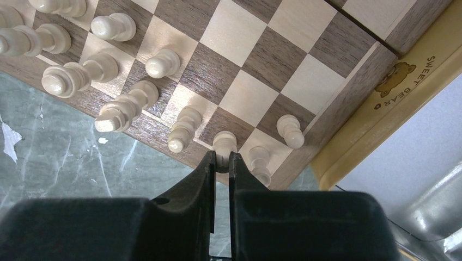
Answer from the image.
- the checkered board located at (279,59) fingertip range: 71mm
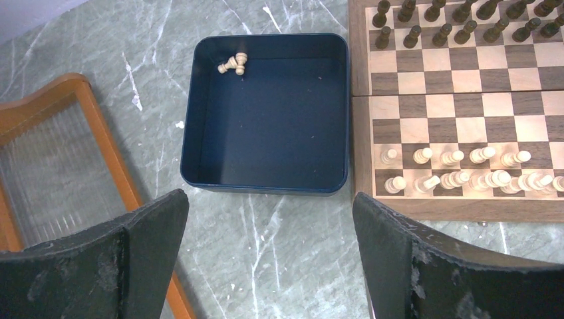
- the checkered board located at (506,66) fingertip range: 345mm
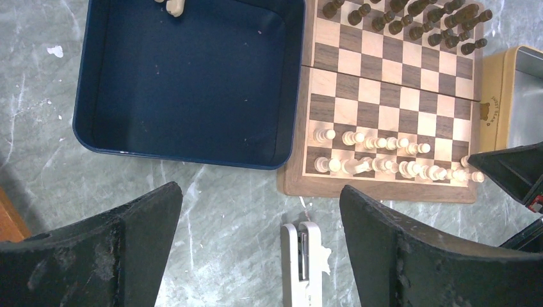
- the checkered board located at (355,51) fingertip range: 250mm
